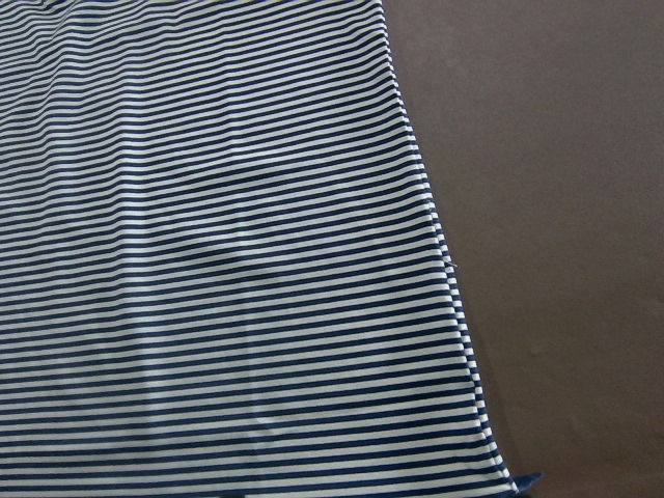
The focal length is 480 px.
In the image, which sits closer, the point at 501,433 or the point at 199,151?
the point at 501,433

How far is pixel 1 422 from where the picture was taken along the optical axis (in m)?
0.29

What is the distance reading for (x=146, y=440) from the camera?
268 mm

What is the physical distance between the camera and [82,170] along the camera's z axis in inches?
12.95

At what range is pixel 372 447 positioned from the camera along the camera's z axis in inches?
9.56

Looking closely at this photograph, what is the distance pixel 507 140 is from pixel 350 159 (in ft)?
0.30

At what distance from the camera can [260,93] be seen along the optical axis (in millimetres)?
313

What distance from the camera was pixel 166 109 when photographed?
0.33 metres

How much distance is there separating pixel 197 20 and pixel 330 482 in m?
0.31

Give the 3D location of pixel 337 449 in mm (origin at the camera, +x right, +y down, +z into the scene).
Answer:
(2, 104, 247)

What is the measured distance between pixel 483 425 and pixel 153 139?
0.874 ft

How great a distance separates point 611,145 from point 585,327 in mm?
101

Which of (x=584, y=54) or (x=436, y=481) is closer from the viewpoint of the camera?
(x=436, y=481)

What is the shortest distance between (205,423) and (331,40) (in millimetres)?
247

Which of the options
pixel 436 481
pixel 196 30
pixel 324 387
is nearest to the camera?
pixel 436 481

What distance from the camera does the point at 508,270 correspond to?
255mm

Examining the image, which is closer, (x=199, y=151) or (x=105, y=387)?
(x=105, y=387)

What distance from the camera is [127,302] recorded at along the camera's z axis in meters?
0.29

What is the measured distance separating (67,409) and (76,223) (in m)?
0.12

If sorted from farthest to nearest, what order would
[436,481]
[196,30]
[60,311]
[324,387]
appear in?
[196,30] → [60,311] → [324,387] → [436,481]

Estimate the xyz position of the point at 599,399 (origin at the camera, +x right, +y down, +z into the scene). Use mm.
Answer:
(128, 73, 230)

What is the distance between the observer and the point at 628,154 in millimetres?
257

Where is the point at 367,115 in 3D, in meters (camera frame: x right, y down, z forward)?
(0.021, -0.080, 0.293)
